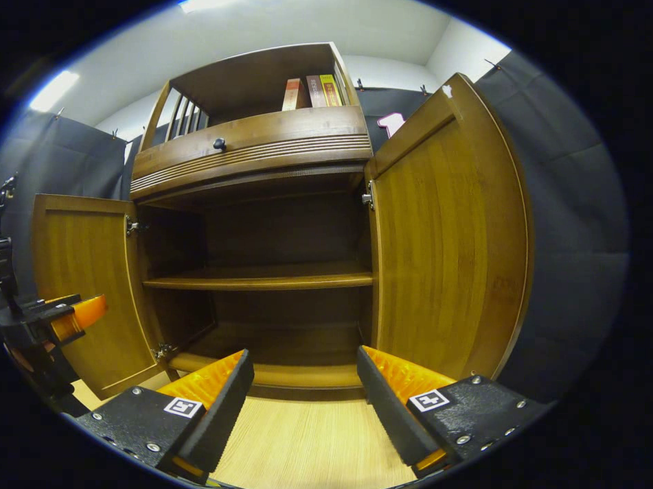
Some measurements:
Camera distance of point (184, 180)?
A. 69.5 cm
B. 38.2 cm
B
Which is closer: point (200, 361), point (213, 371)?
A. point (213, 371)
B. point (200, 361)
A
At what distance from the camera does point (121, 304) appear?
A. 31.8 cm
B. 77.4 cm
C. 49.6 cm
A
